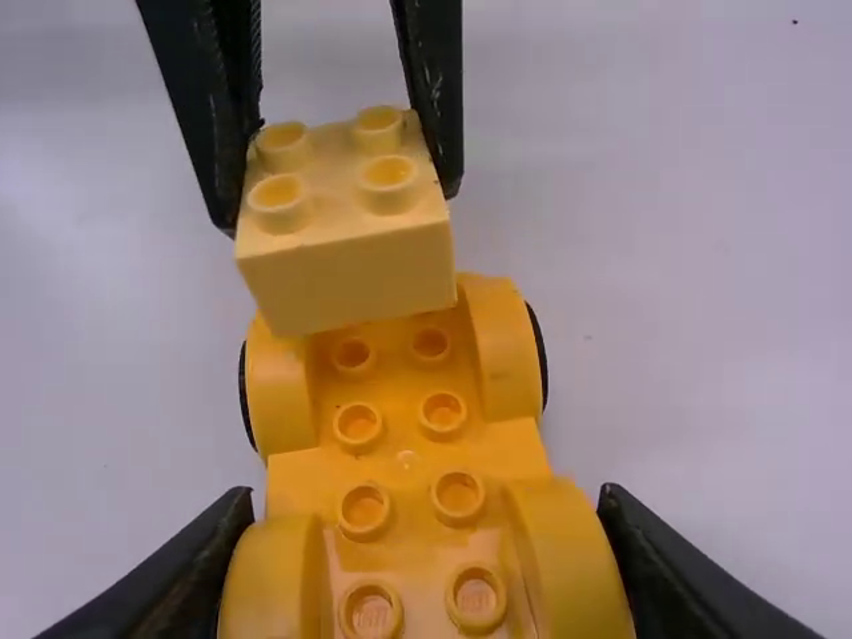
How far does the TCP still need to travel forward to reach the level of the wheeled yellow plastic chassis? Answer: 0.5 cm
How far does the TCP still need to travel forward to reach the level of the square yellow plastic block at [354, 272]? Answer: 0.7 cm
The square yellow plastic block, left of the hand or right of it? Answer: left
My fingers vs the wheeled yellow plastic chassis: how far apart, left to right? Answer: left by 0.5 cm
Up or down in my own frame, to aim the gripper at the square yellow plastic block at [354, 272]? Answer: up
